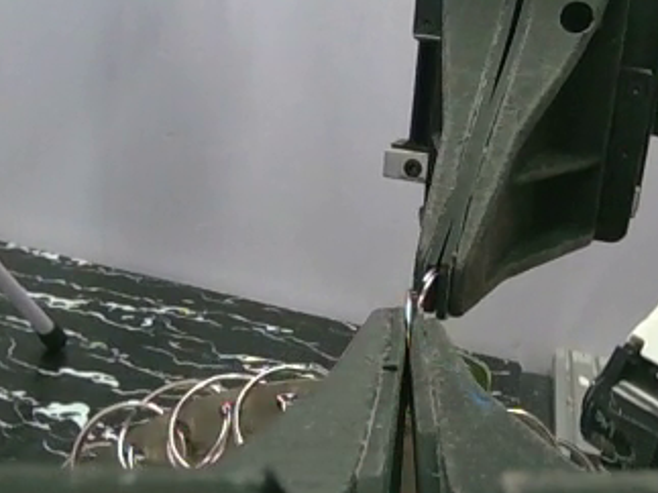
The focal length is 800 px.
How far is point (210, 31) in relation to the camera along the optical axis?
0.80 meters

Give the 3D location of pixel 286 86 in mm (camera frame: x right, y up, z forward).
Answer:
(-41, 159, 800)

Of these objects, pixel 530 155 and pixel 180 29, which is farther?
pixel 180 29

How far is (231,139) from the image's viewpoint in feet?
2.75

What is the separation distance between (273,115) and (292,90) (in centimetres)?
3.3

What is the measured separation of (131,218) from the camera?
904 mm

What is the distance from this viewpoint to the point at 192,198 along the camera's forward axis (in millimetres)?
874

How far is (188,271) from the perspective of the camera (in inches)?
35.64

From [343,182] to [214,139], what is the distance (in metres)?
0.14

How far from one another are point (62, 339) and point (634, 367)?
48.2 centimetres

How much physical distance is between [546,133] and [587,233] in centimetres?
3.1

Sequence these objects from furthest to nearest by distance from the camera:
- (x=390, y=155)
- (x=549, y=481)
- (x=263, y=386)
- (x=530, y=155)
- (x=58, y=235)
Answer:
(x=58, y=235)
(x=263, y=386)
(x=390, y=155)
(x=530, y=155)
(x=549, y=481)

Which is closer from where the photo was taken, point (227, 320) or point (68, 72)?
point (227, 320)

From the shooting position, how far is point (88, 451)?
59.7 cm

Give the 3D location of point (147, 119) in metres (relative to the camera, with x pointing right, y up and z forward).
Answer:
(-0.187, 0.133, 0.856)

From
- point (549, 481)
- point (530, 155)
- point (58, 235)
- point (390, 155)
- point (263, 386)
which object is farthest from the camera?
point (58, 235)

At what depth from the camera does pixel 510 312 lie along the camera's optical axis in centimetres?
83.3

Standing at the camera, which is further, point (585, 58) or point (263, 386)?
point (263, 386)

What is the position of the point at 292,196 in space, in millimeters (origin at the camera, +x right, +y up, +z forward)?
(-36, 52, 841)

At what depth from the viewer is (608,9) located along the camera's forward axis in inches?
7.98

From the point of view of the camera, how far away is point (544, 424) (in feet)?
2.36

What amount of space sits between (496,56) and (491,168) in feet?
0.11

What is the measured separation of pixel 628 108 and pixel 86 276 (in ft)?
2.41
